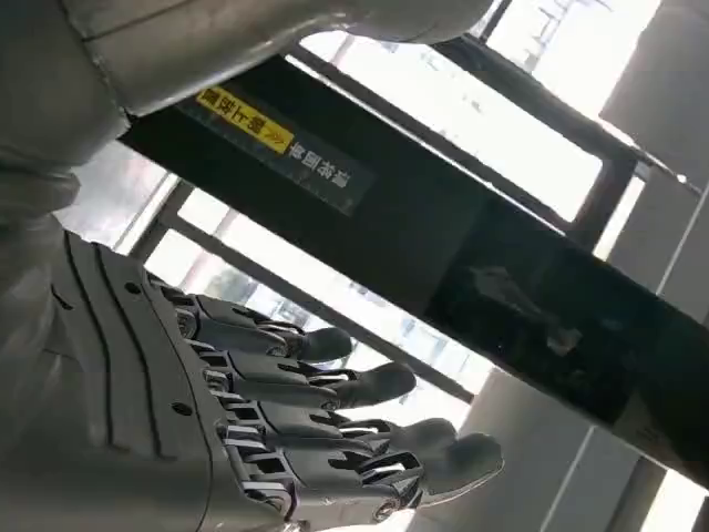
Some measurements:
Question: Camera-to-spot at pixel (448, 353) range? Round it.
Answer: 3.0 m

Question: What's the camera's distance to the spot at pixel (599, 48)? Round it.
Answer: 3.1 m

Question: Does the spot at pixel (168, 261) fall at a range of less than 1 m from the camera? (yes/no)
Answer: No

